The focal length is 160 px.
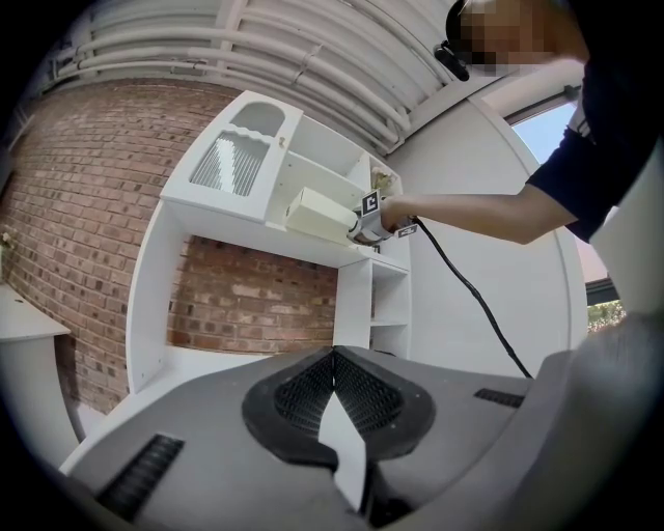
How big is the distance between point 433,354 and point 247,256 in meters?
1.190

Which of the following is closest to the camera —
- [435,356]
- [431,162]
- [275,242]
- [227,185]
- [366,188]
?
[227,185]

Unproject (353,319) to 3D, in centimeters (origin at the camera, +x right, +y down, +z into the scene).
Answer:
(7.9, 22.7, 63.1)

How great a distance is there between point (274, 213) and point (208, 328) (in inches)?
22.97

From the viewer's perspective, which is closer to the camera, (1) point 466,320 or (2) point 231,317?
(2) point 231,317

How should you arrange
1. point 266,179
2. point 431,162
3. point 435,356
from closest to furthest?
point 266,179
point 435,356
point 431,162

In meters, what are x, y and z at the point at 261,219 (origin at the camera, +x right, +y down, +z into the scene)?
(-0.199, -0.128, 0.400)

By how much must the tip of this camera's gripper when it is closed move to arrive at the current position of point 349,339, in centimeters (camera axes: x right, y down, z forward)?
(5.5, 26.1, 51.5)

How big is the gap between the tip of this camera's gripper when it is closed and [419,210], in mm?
300

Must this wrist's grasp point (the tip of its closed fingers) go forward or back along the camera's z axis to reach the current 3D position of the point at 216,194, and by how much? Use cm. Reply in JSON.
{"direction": "forward", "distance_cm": 23.1}

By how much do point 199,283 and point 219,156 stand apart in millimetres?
490

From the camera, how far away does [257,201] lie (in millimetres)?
400

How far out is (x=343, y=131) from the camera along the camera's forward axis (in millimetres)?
1235

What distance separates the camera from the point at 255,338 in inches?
24.01

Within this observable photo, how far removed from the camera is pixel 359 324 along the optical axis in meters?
0.595

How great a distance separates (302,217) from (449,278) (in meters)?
0.946

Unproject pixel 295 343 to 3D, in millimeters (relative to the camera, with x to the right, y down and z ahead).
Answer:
(-188, 377, 697)

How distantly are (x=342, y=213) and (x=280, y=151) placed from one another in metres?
0.335

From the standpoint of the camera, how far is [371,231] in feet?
1.171

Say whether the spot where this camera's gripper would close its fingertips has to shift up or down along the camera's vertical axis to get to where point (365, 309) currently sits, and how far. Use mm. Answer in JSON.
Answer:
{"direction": "down", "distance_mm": 116}

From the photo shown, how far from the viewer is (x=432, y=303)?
914mm

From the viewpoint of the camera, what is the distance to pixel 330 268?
88.5cm

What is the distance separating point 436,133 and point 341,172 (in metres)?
1.099

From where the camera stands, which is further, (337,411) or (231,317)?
(231,317)

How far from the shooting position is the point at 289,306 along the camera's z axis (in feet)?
2.367

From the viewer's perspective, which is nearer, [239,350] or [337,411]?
[337,411]

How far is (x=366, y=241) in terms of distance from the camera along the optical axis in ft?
1.328
